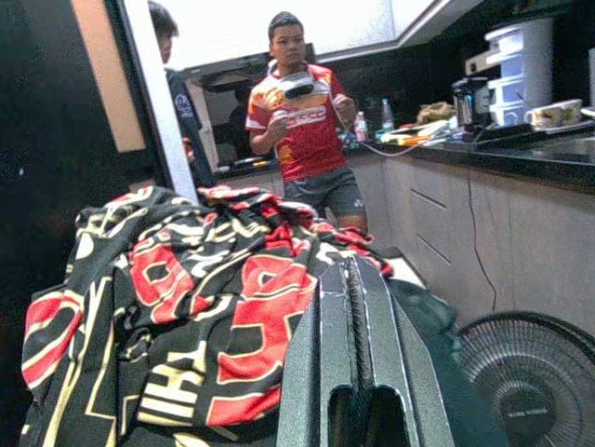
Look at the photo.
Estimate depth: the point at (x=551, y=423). Estimated at 57.6 centimetres.
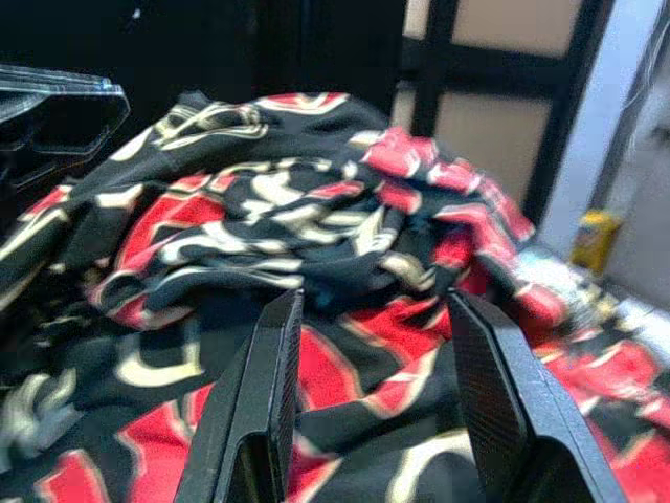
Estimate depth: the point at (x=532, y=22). Estimated at 82.0 centimetres.
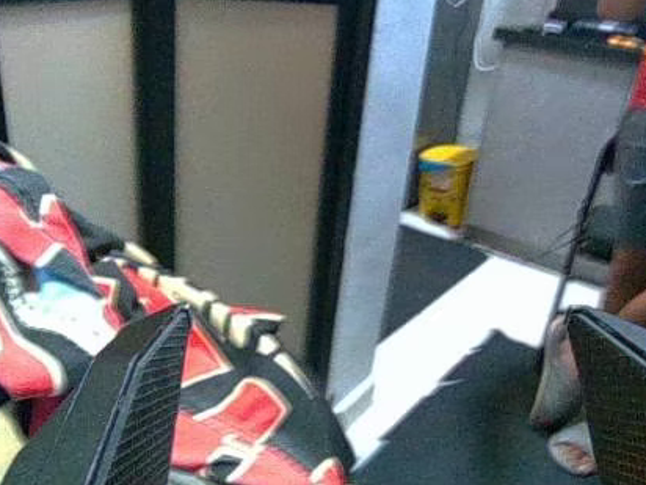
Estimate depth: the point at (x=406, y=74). Estimated at 112.8 centimetres.
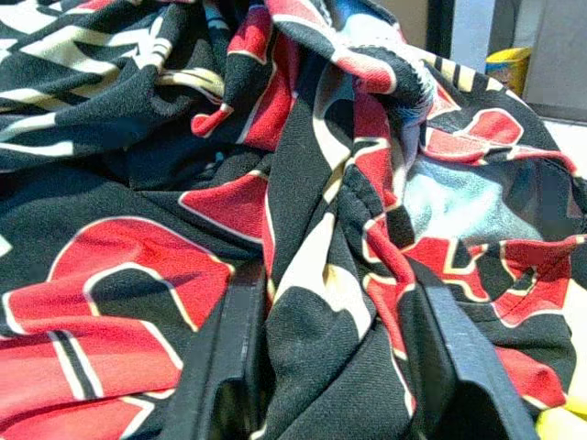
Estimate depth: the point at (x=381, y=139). Estimated at 10.0 centimetres.
